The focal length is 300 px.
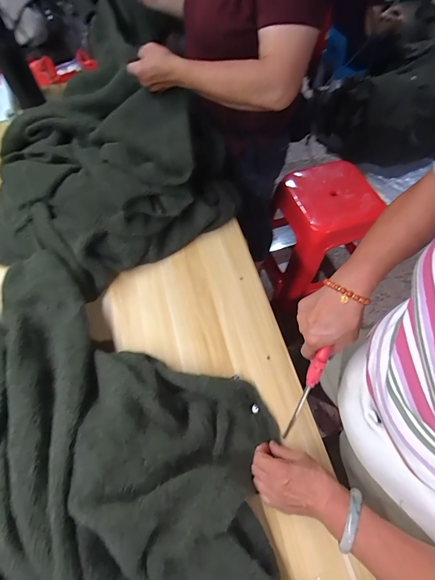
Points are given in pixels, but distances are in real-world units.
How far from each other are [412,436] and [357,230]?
32.55 inches

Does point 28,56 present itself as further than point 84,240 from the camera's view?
Yes

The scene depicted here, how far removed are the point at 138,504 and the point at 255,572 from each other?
0.572 feet

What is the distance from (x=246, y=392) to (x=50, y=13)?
139.4cm

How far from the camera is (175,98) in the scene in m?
0.613

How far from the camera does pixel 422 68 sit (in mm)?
1666

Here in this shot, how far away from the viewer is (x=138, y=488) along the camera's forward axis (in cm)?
40.1

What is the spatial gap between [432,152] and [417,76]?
409mm

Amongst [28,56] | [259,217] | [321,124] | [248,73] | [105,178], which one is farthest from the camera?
[321,124]

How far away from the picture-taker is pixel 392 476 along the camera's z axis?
1.195 feet

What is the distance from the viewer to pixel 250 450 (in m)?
0.482

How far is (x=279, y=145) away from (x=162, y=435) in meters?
0.747

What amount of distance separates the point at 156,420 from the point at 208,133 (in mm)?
605

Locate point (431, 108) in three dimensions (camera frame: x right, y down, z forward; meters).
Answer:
(1.118, -0.949, 1.594)

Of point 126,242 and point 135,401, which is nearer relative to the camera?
point 135,401

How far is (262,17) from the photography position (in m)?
0.528

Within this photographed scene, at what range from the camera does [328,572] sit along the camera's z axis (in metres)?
0.425

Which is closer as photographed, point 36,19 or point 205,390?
point 205,390

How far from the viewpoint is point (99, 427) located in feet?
1.336

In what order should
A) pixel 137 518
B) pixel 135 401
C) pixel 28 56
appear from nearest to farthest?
pixel 137 518
pixel 135 401
pixel 28 56

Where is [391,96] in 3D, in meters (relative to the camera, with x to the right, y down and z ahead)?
(0.899, -1.002, 1.574)

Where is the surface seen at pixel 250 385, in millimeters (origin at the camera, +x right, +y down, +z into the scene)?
(57, 166, 531)

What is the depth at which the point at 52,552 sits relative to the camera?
0.361 meters
